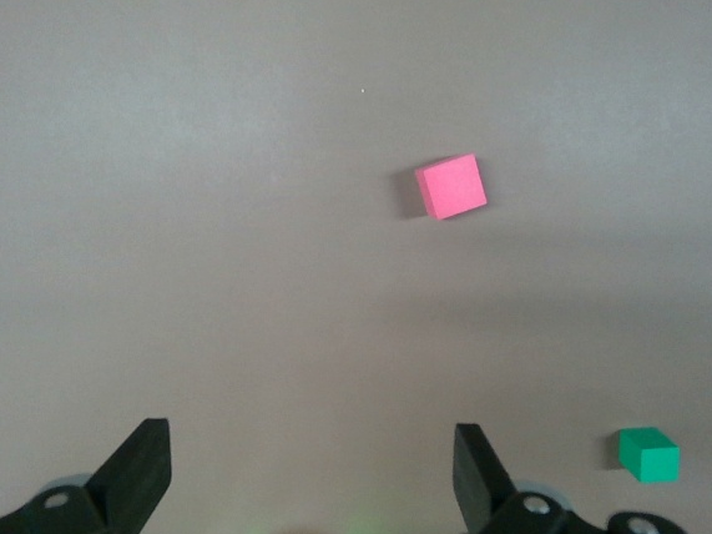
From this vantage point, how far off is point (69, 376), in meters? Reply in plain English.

Point (69, 376) lies at roughly 0.642 meters from the camera.

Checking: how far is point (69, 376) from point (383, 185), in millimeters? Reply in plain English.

distance from point (69, 376) to point (383, 185) is roughly 494 millimeters

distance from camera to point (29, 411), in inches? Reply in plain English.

Looking through the camera, point (29, 411) is about 25.6 inches away.

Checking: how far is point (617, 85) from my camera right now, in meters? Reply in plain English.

Point (617, 85) lies at roughly 0.585 meters from the camera.

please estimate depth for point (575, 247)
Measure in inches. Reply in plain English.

Point (575, 247) has a depth from the camera of 24.6 inches.

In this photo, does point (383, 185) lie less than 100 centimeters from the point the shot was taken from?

yep

